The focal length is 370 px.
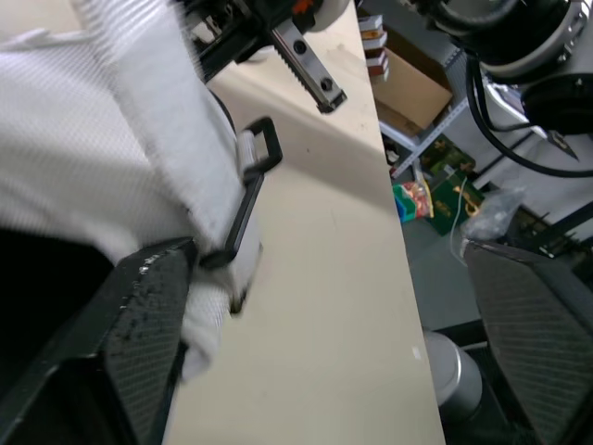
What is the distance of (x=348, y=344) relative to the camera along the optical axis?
0.174 meters

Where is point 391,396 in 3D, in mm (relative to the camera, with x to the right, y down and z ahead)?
(44, 81, 169)

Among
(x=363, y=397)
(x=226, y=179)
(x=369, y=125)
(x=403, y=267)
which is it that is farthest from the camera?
(x=369, y=125)

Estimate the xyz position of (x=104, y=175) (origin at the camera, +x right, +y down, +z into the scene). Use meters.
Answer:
(-0.045, -0.011, 0.085)

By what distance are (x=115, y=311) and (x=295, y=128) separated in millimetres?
220

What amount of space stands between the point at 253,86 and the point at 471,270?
0.710 ft

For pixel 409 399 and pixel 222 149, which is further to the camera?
pixel 409 399

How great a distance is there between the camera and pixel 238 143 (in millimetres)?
143

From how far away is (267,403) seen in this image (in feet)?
0.449

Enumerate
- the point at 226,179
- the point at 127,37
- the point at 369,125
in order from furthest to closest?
the point at 369,125
the point at 226,179
the point at 127,37

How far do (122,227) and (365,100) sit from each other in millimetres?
312

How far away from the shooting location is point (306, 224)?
209mm

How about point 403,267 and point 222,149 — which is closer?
point 222,149

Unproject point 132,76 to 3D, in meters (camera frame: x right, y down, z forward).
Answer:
(-0.033, -0.029, 0.072)

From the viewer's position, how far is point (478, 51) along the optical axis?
23.4 centimetres

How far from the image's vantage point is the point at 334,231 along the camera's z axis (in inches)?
8.59

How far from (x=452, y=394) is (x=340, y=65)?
1.088 feet

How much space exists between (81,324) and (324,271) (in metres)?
0.145

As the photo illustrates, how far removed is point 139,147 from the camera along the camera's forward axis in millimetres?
85

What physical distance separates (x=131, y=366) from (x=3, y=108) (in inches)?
2.50

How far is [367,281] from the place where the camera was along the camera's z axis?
0.679 ft

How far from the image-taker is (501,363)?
8.4 cm
